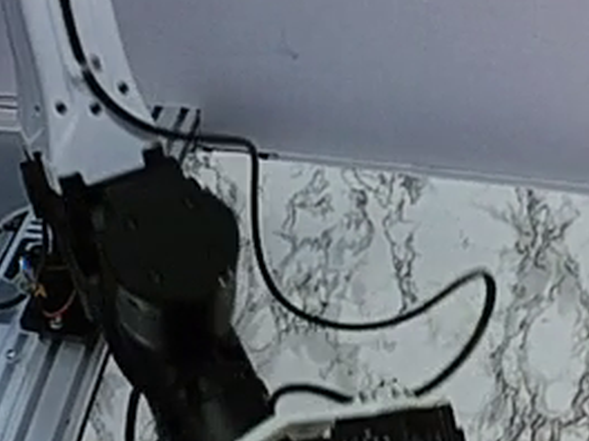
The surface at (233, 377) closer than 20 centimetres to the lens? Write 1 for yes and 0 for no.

0

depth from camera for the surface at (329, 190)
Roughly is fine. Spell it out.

Seventy-four centimetres

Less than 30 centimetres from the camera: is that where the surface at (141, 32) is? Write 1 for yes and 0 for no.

0

